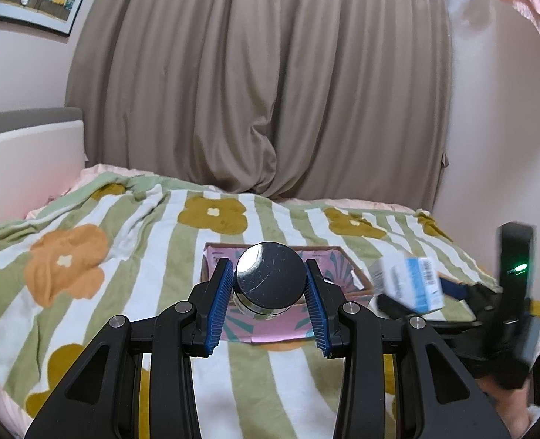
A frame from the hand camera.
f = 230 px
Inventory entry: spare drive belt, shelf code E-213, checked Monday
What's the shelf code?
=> E-213
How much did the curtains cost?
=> Can't tell from the photo.
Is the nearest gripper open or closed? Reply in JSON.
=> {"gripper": "partly open, around an object"}
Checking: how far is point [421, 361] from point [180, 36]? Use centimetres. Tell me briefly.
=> Around 122.2 centimetres, point to point.
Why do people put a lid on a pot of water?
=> A lid traps heat and steam, so the water boils faster.
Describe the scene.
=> A robot gripper with black and blue fingers is over a bed with a striped, floral cover, with a round, dark-topped container between its fingertips. A pink open box sits on the bed, and a second, blurry black gripper at the right has a white and light blue item by it. Long grey-brown curtains hang behind the bed.
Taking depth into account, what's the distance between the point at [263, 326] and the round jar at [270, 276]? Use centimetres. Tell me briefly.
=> Around 30.3 centimetres, point to point.
